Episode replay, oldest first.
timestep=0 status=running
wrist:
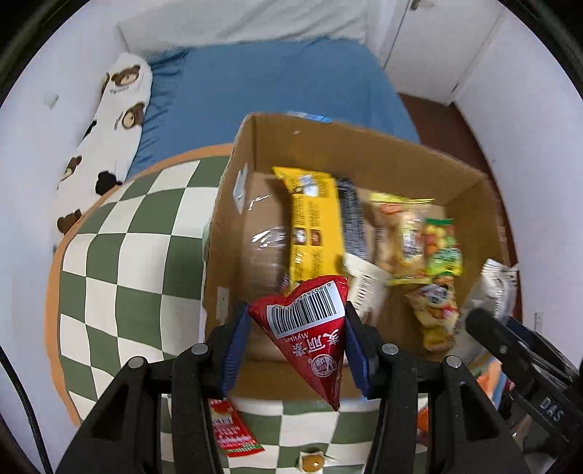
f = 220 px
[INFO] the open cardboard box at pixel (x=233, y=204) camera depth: 0.212 meters
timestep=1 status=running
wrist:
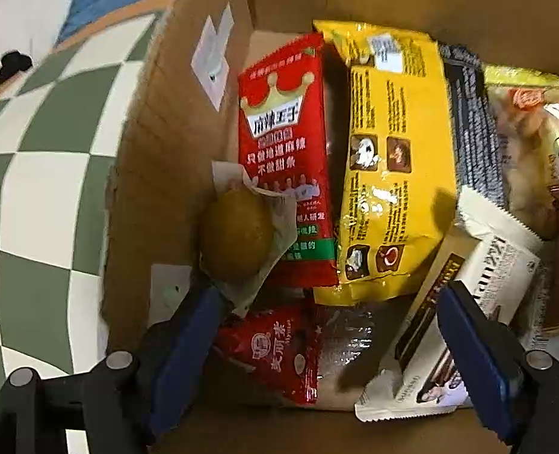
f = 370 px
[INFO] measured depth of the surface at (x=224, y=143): 0.204 meters
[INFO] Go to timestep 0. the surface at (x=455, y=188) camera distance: 0.261 meters
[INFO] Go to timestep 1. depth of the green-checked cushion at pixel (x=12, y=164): 0.226 meters
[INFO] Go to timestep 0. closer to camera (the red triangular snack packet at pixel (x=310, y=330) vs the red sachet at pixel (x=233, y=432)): the red triangular snack packet
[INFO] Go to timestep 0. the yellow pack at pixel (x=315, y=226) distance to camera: 0.233 meters
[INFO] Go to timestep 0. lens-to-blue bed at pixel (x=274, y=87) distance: 0.776 meters
